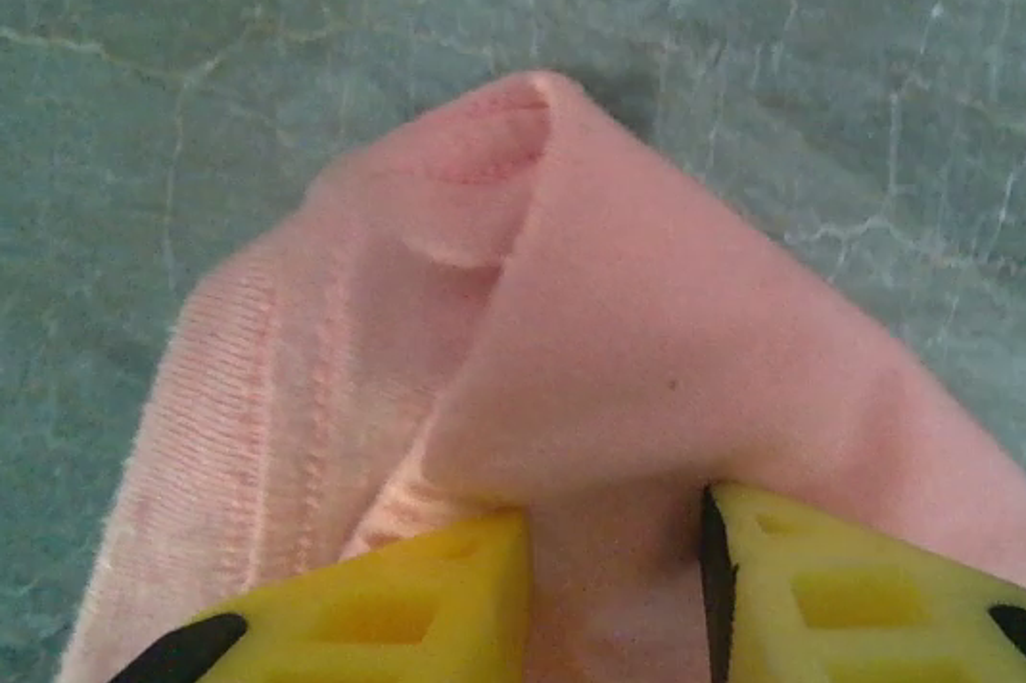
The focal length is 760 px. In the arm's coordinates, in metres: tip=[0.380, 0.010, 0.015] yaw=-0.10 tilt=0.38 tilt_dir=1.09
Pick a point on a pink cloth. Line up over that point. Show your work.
Pink cloth: pixel (505, 311)
Spot straight below the gripper: (613, 526)
Offset right in the picture ≈ -0.013 m
Offset up in the picture ≈ 0.028 m
Picture right, in the arm's axes = (cos(yaw), sin(yaw)) = (cos(-0.10), sin(-0.10)) = (0.995, -0.100)
Picture up, in the arm's axes = (-sin(yaw), cos(yaw)) = (0.100, 0.995)
Move = offset right · picture right + offset up · picture up = -0.013 · (0.995, -0.100) + 0.028 · (0.100, 0.995) = (-0.010, 0.029) m
Target = tip + move = (0.380, 0.010) + (-0.010, 0.029) = (0.370, 0.039) m
Distance to move = √((-0.010)² + 0.029²) = 0.031 m
Lined up already (within 0.02 m)? 0.031 ≥ 0.02, so no
